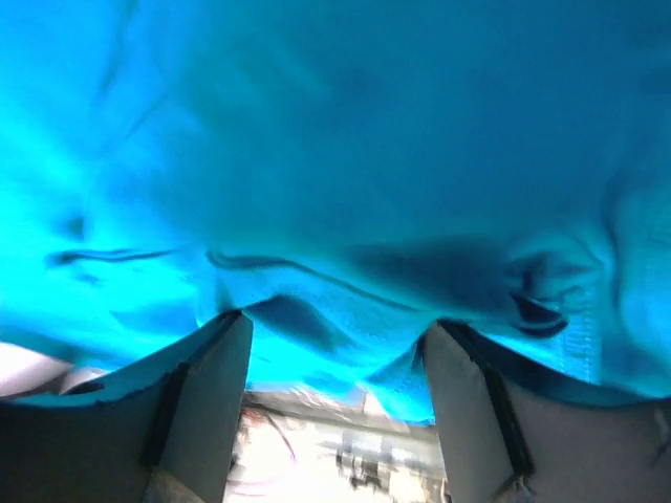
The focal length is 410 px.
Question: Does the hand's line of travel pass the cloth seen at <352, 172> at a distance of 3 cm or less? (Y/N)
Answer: N

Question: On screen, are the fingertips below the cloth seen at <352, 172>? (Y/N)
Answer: Y

